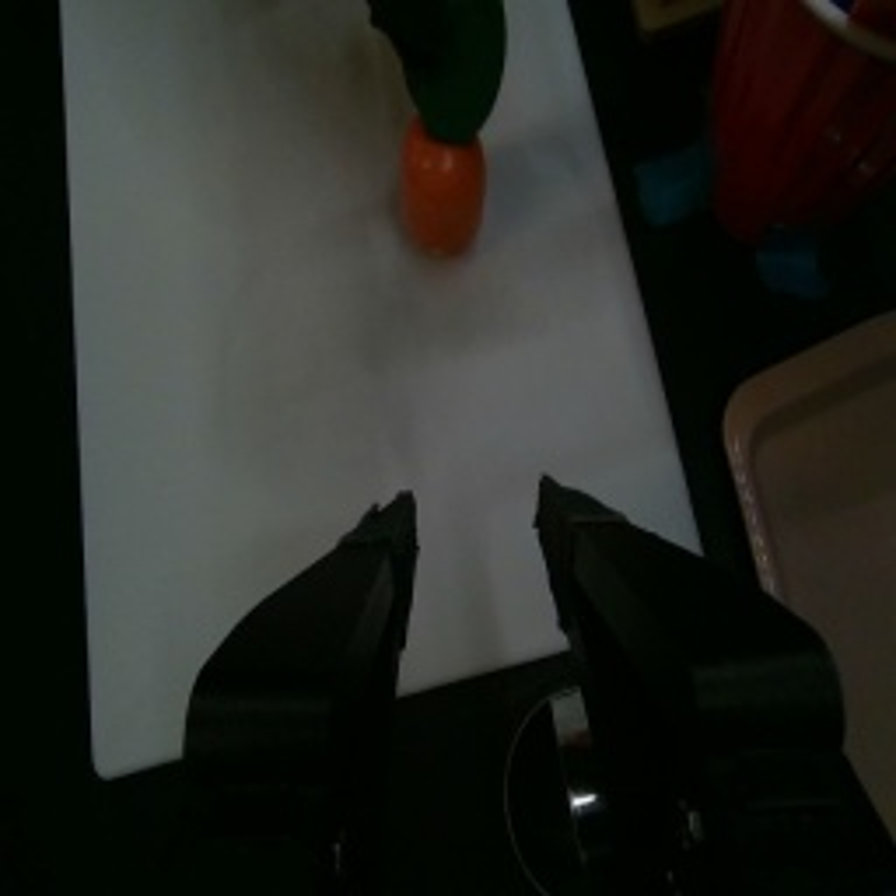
<question>Set the gripper width for the carrot: how wide is it, in inches? Answer in JSON.</question>
<answer>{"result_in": 1.5}</answer>
<question>Work out how far the carrot is from the camera's viewpoint. (Unit: inches) Answer in JSON.</question>
<answer>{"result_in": 9.1}</answer>
